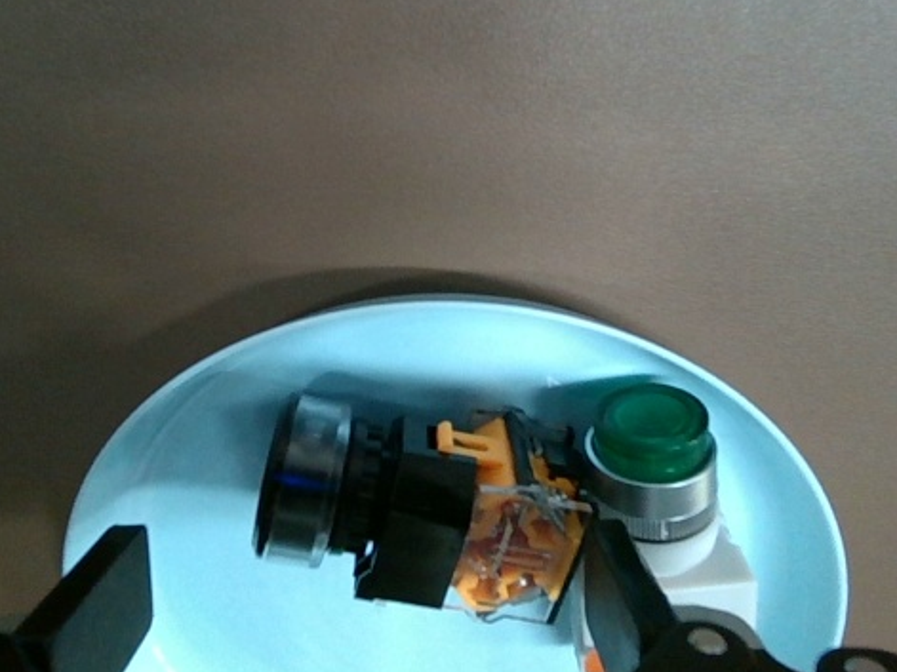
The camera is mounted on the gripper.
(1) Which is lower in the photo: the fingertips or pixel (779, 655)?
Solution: Pixel (779, 655) is lower in the photo.
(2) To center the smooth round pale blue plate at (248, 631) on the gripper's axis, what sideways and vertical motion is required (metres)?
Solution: Needs 0.035 m left and 0.040 m down to point at the smooth round pale blue plate.
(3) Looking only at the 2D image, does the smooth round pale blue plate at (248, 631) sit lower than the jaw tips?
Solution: Yes.
